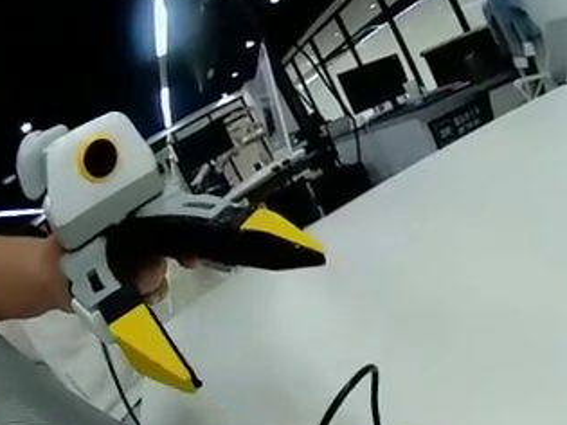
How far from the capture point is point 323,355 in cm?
27.2

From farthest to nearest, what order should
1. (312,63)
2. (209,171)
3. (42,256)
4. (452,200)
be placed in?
(312,63) > (209,171) > (452,200) > (42,256)

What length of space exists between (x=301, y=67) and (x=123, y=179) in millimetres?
5237

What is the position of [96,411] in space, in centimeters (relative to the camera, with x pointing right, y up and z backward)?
(-19.4, -18.0, -30.2)

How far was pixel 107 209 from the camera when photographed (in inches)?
8.59

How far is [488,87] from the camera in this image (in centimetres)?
192.0

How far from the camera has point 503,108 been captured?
1.96 metres

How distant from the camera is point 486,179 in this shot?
1.446 feet

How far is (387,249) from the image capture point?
39.5cm

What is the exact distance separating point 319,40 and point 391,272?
16.340ft

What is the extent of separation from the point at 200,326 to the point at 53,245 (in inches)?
11.10

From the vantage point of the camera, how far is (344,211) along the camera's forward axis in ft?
2.08

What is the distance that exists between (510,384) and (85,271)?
9.30 inches

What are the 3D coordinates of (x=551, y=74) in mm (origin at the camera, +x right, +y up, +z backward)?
(1516, 886, -1743)

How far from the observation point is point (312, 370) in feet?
0.86

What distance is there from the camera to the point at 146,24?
315.8 cm

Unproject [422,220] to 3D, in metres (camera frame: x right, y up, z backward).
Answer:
(0.160, -0.008, -0.422)

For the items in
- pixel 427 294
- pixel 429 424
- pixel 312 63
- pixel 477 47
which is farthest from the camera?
pixel 312 63

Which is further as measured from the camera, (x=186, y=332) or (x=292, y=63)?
(x=292, y=63)

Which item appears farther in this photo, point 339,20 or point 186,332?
point 339,20

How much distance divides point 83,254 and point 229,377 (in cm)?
17.7

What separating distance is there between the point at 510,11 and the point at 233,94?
392.4 centimetres

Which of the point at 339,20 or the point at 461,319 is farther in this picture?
the point at 339,20
